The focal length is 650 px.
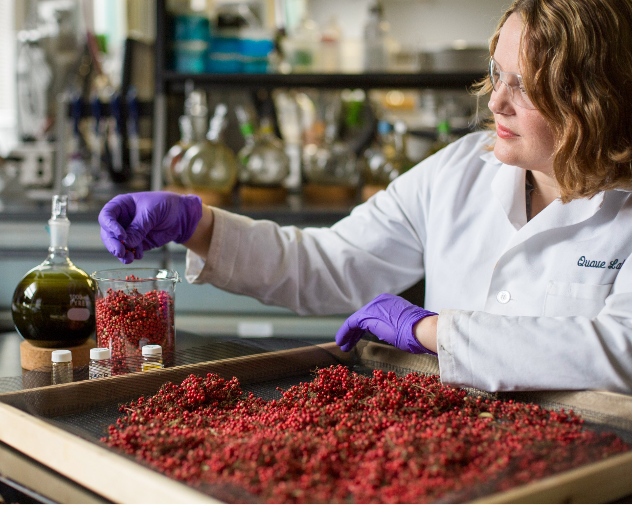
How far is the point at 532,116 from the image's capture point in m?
1.02

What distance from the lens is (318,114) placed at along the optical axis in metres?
2.63

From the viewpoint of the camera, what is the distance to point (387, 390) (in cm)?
75

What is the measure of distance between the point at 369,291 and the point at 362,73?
1.07 meters

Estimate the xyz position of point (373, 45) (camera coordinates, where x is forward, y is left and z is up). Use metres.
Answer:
(2.23, -0.20, 0.71)

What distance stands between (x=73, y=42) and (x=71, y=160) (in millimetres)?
809

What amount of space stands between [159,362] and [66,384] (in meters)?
0.14

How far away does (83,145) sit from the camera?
2662 mm

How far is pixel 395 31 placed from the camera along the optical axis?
432 cm

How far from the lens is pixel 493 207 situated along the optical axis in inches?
47.4

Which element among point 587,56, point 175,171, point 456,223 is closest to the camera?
point 587,56

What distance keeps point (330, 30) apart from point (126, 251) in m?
1.53

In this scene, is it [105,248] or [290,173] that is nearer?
[105,248]

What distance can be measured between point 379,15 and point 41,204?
1.39 metres

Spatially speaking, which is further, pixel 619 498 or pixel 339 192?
pixel 339 192

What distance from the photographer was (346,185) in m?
2.38

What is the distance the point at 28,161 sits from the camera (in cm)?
250

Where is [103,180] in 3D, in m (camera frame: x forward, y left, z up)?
(2.60, 0.85, 0.29)

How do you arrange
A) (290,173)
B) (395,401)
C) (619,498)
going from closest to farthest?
(619,498) → (395,401) → (290,173)

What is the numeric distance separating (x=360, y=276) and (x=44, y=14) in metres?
2.45

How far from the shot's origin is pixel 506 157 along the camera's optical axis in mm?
1045

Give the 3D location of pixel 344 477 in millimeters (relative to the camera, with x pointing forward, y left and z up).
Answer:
(544, -24, -188)

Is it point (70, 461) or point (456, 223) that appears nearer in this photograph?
point (70, 461)
